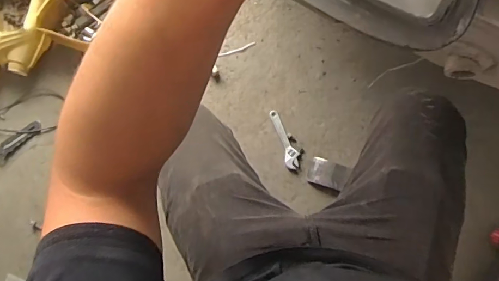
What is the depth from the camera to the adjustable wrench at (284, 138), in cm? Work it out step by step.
Edge pixels: (276, 110), (295, 171)
True size across the view ≈ 15.0 cm
Size in pixels = √((295 − 276)² + (171 − 110)²) = 64 px
Focal length ≈ 390 px
Distance = focal length × true size ÷ size in pixels = 390 × 15.0 ÷ 64 = 91.4 cm
